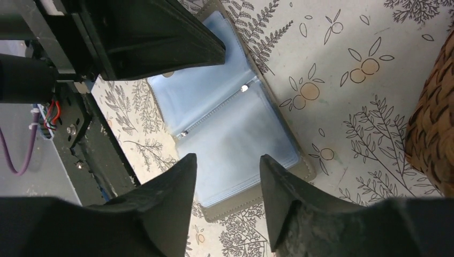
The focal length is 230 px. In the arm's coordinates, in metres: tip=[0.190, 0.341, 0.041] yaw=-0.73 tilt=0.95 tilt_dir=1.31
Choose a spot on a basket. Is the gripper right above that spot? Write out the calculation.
Basket: pixel (429, 144)
Going straight down, the gripper lands at: (250, 153)
Error right in the image: about 0.098 m
Error up in the image: about 0.017 m
Image right, in the arm's axes = (cos(yaw), sin(yaw)) = (cos(-0.73), sin(-0.73)) = (0.745, -0.667)
Image up, in the arm's axes = (-sin(yaw), cos(yaw)) = (0.667, 0.745)
Move = error right * image right + error up * image up = 0.098 * (0.745, -0.667) + 0.017 * (0.667, 0.745) = (0.084, -0.053) m
New position = tip + move = (0.190, 0.341) + (0.084, -0.053) = (0.274, 0.288) m
Length of the move = sqrt(0.084^2 + (-0.053)^2) = 0.099 m
Lined up (within 0.02 m)? 0.099 >= 0.02, so no
